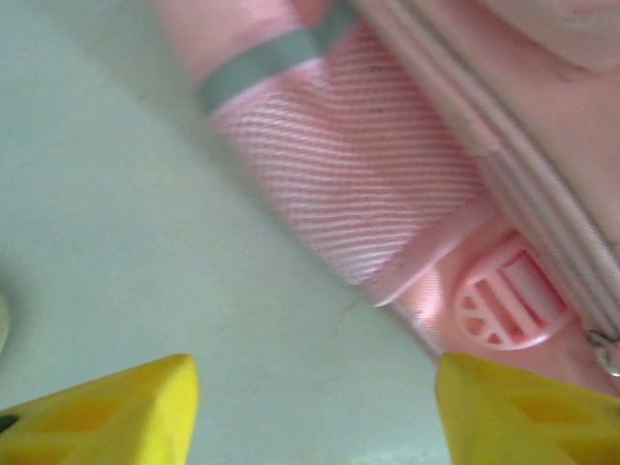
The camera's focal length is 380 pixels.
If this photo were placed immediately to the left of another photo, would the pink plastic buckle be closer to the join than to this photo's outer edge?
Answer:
yes
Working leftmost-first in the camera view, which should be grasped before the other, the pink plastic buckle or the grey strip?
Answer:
the grey strip
